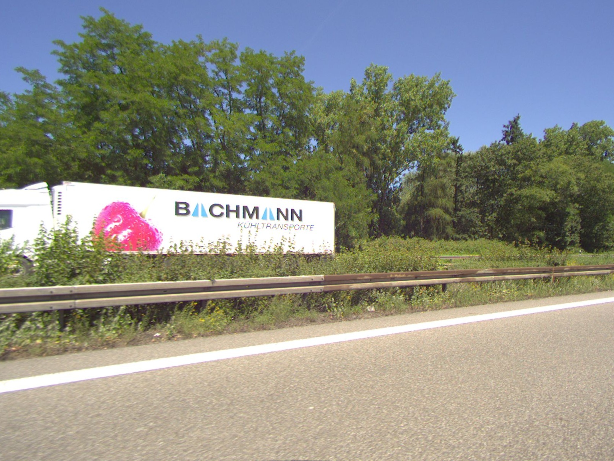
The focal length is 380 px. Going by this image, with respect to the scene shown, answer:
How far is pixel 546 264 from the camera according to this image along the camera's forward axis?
1127 centimetres

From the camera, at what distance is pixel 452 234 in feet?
189

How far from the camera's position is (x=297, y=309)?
22.3 ft

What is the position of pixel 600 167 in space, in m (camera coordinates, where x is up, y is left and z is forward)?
(10.56, -51.11, 66.43)

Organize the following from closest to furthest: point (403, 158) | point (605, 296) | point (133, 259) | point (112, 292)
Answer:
point (112, 292) < point (133, 259) < point (605, 296) < point (403, 158)

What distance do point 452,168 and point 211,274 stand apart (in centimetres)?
5995

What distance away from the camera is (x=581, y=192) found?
64.3 m

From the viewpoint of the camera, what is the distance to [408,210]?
64.8 m

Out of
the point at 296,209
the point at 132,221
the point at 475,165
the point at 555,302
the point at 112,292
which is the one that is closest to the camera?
the point at 112,292

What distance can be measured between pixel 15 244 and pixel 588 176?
74814 mm

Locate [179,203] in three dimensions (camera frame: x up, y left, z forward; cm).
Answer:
(121, 603, 1772)

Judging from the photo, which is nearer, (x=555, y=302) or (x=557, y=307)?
(x=557, y=307)

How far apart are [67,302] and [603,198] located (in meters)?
80.3

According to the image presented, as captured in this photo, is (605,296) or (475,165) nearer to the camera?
(605,296)

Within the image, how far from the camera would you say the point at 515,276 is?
428 inches

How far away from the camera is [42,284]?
5.65 metres

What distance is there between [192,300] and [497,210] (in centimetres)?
6248

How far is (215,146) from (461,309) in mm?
26482

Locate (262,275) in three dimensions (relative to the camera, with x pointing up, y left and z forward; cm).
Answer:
(-81, 82, 698)

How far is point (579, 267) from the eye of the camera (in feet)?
40.8

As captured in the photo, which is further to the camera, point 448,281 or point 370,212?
point 370,212

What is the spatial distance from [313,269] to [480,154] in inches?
2210

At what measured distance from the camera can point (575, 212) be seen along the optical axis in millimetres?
64472
